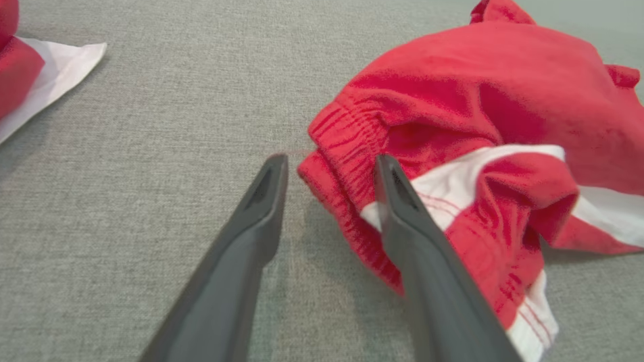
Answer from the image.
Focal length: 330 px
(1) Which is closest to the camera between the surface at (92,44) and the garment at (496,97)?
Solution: garment at (496,97)
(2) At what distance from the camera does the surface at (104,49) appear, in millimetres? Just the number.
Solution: 177
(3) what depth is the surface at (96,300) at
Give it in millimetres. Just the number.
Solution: 117
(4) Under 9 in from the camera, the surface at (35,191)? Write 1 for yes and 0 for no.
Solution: 1
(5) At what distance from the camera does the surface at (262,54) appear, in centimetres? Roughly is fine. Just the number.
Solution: 21
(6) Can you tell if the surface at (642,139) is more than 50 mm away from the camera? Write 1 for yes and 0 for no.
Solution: 1
